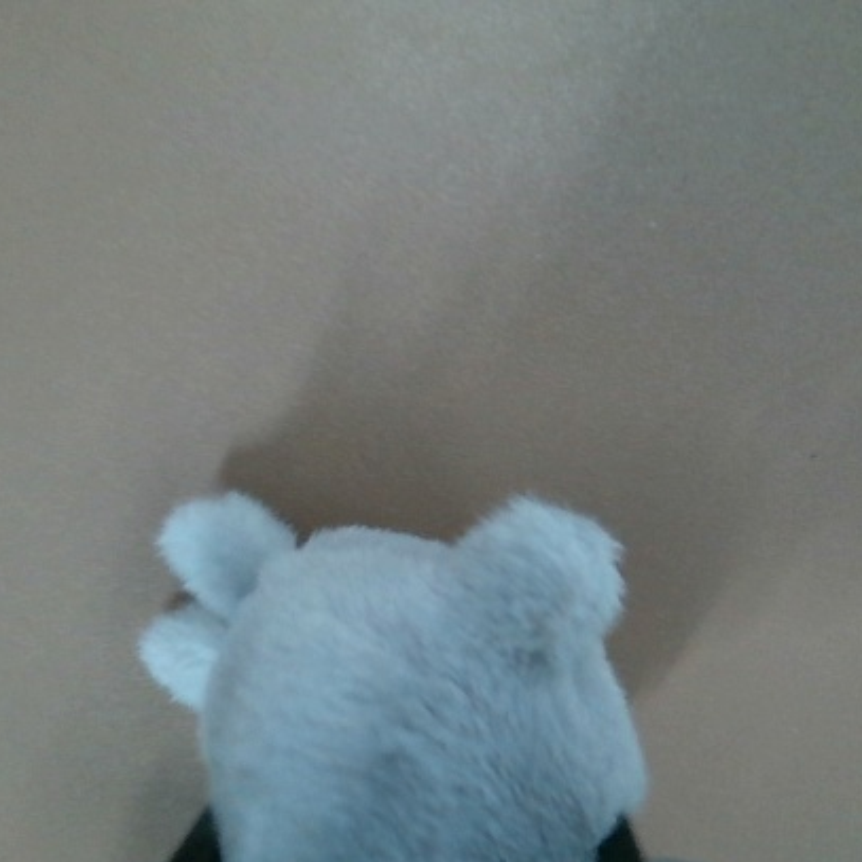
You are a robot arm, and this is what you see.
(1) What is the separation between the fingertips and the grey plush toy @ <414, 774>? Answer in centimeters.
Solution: 5
